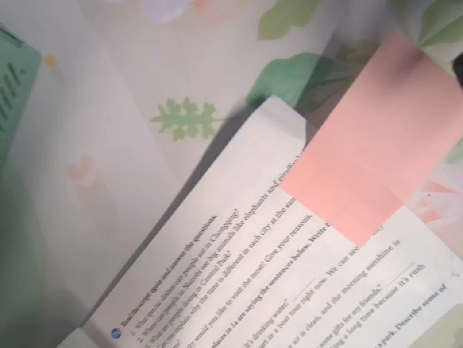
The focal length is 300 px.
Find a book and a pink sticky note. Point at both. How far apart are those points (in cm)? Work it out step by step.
Book: pixel (250, 300), depth: about 16.3 cm
Pink sticky note: pixel (391, 163), depth: about 14.7 cm
Offset in the image plane: about 9.6 cm
Depth offset = 16.3 - 14.7 = 1.6 cm
Total distance = sqrt(offset in the image plane^2 + depth offset^2) = sqrt(9.6^2 + 1.6^2) = 9.7 cm
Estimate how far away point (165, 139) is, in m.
0.164
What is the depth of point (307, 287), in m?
0.158
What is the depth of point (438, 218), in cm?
15.2
